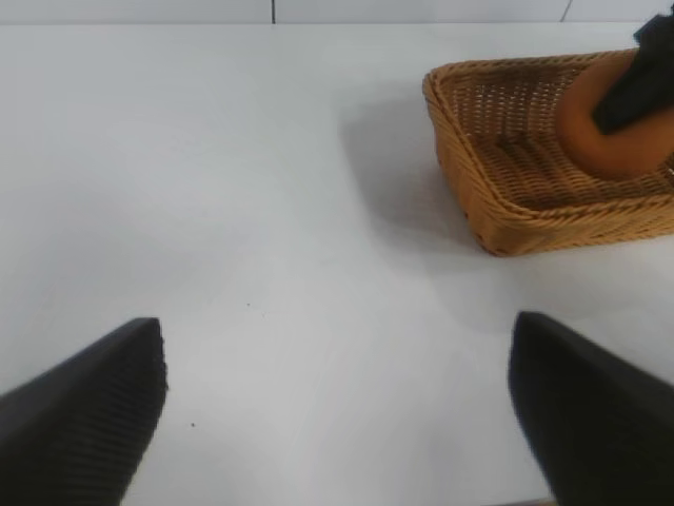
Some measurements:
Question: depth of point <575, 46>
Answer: Its depth is about 70.0 cm.

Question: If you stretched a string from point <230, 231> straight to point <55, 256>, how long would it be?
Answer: Around 13.5 cm.

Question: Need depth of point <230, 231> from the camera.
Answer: Looks like 46.2 cm.

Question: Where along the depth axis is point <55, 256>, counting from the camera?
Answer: It's roughly 43.0 cm from the lens.

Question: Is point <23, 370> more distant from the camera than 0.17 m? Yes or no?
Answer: Yes

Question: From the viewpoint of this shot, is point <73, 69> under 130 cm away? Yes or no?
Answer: Yes

